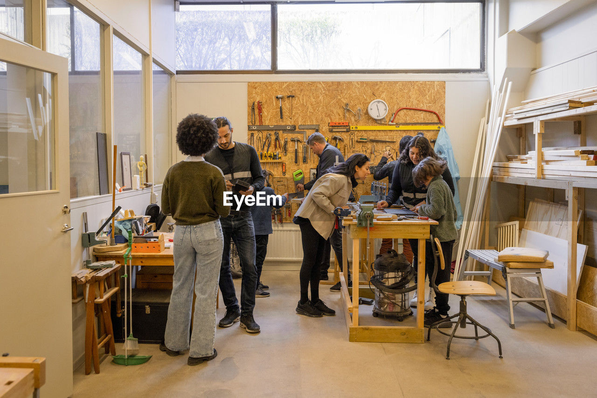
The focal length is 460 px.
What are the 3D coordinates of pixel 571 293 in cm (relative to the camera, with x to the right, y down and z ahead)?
(218, 76, 369)

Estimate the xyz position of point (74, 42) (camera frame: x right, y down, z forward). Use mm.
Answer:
(-1519, -1064, 3129)

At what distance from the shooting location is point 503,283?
4980mm

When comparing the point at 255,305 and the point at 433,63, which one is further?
the point at 433,63

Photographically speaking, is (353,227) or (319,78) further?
(319,78)

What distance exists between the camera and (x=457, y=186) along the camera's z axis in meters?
5.58

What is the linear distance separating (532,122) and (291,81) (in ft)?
8.97

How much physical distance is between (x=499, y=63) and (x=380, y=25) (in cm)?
149

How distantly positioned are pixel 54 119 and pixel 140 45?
2098 mm

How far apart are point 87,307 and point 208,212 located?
951mm

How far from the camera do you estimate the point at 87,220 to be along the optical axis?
3.12 meters

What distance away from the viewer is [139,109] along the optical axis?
4422 mm

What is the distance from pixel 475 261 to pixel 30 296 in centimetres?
454

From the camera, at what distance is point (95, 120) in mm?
3406

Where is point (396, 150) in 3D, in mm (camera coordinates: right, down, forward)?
(1205, -598, 5664)

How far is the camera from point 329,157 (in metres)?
4.74

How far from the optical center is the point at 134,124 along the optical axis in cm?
425

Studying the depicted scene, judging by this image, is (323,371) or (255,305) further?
(255,305)

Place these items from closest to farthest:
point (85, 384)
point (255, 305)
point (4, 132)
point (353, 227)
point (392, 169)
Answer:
point (4, 132) → point (85, 384) → point (353, 227) → point (255, 305) → point (392, 169)

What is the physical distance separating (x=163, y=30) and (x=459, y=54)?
355 centimetres

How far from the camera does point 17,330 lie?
2.13 metres

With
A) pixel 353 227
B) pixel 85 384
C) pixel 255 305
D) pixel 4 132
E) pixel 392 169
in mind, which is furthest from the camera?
pixel 392 169

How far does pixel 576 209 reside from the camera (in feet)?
12.0
